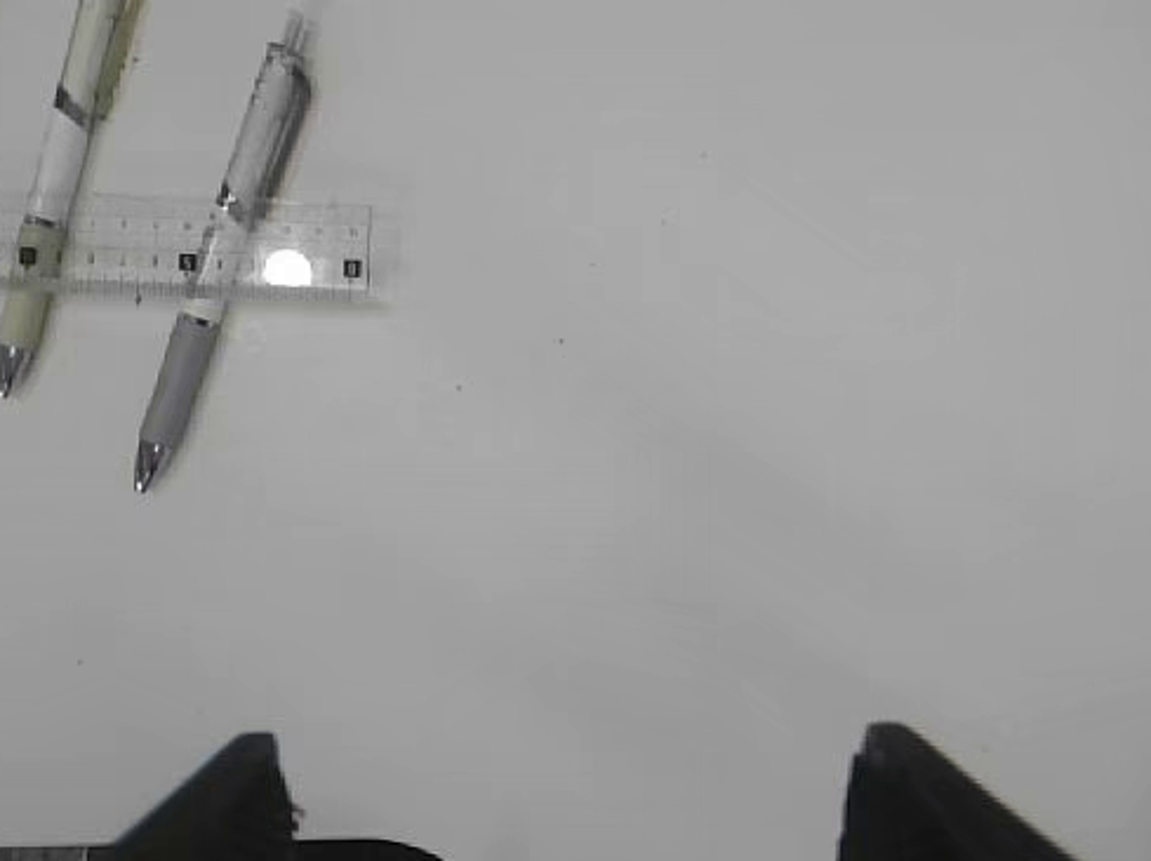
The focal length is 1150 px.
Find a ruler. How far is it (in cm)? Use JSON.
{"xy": [135, 248], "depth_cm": 34.8}
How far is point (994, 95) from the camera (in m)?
0.325
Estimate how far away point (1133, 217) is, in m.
0.321
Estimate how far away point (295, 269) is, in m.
0.342
